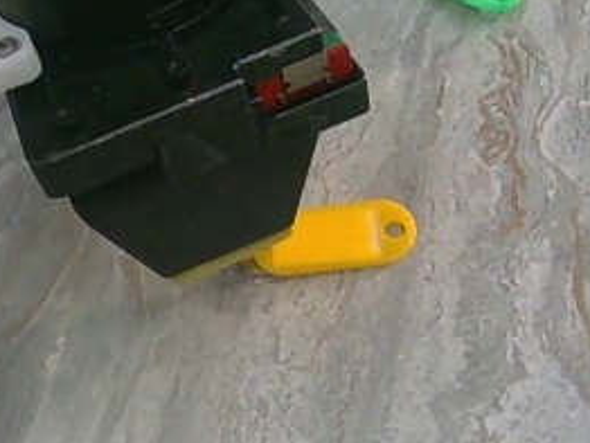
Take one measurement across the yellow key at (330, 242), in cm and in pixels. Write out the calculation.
Real span ~ 2.0 cm
Edge pixels: (326, 207), (334, 272)
Span in pixels = sqrt((334 - 326)**2 + (272 - 207)**2) = 65 px
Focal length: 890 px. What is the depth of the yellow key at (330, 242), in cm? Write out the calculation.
Depth = focal length * real span / span in pixels = 890 * 2.0 / 65 = 27.4 cm
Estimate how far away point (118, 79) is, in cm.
17.0
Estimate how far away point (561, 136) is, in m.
0.262
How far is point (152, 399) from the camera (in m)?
0.260
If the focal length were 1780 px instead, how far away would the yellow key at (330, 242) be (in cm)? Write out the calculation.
Depth = focal length * real span / span in pixels = 1780 * 2.0 / 65 = 54.8 cm
